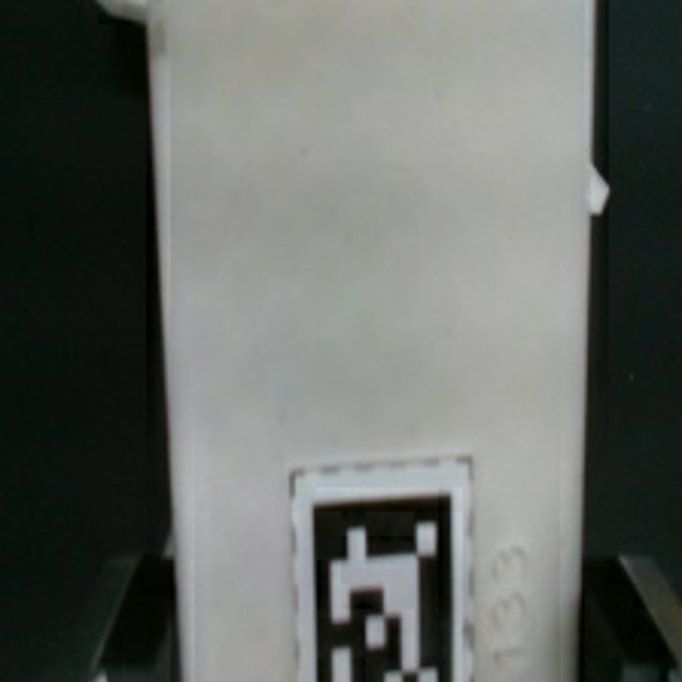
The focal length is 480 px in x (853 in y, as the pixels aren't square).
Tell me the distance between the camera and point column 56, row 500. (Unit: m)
0.231m.

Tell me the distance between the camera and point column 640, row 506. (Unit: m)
0.266m.

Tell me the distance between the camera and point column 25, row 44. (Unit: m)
0.210m.

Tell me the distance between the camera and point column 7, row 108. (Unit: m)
0.211m.

